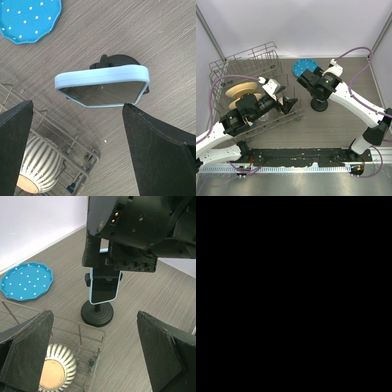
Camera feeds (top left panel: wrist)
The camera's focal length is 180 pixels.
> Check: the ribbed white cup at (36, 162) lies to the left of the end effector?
Yes.
